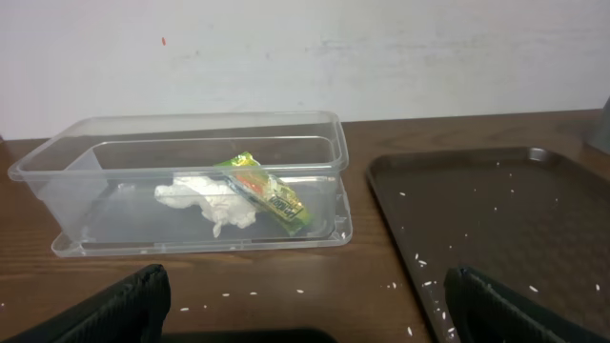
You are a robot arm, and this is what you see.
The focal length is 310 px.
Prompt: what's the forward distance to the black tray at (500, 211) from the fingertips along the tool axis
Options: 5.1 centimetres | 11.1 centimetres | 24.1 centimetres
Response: 24.1 centimetres

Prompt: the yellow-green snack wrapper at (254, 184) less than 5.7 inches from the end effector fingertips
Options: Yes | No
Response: No

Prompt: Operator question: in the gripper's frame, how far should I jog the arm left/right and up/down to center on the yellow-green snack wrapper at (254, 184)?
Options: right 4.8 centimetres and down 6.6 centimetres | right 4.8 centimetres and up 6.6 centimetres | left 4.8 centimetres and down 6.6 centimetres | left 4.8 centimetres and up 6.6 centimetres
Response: left 4.8 centimetres and down 6.6 centimetres

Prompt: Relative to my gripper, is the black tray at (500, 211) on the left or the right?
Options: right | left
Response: right

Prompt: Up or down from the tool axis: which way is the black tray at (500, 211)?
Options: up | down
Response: down

